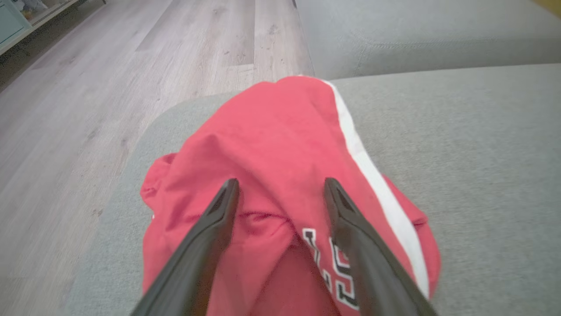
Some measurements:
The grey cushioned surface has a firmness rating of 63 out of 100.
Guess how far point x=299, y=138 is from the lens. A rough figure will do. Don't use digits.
Thirteen centimetres.
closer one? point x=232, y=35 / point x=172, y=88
Point x=172, y=88.
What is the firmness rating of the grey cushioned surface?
Its firmness rating is 63 out of 100.
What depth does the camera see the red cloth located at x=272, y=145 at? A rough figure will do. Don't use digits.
Twelve centimetres.
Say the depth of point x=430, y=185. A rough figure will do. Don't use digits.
Nineteen centimetres.
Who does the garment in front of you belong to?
I can't tell who owns it from the photo.
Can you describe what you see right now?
A crumpled red garment with a white stripe and some lettering lies on a grey cushioned surface in front of my two dark gripper fingers, with a pale wood-look floor behind.
